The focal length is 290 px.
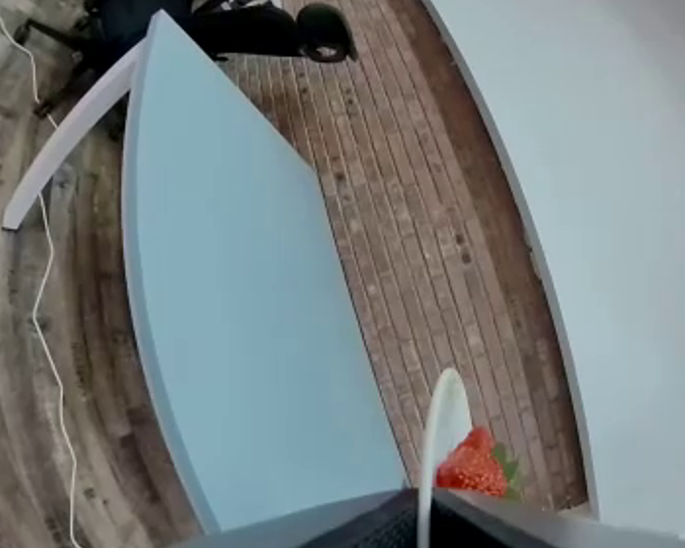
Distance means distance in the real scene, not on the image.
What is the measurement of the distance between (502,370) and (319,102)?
131.2cm

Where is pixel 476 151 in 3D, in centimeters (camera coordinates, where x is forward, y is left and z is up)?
(104.0, -47.2, 48.2)

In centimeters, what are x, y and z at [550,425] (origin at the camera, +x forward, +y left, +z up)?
(77.3, -72.3, -51.8)

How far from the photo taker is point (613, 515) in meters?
0.510

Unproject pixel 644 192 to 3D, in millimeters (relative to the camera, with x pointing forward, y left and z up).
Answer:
(697, -981, 357)

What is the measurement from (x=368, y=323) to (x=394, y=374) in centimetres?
20.3

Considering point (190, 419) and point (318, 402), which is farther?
point (318, 402)

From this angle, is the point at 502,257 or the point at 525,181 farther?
the point at 502,257

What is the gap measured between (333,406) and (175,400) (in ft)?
1.345

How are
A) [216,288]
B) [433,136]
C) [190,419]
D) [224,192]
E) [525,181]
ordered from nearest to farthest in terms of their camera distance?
[190,419] < [216,288] < [224,192] < [525,181] < [433,136]

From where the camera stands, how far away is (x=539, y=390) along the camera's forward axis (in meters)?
0.814

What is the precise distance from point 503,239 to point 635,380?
0.670m

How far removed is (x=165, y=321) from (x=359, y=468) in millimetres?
544

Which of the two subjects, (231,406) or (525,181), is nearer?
(231,406)

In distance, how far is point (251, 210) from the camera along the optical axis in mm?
638

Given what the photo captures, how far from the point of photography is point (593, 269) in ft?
2.358

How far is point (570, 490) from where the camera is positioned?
68.7 cm

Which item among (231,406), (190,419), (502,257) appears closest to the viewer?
(190,419)

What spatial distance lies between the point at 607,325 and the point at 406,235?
75.1 cm

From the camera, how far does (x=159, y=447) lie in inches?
35.47

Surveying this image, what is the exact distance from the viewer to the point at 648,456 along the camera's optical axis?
517mm

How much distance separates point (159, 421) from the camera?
30.6 cm

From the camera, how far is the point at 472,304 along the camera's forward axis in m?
0.945
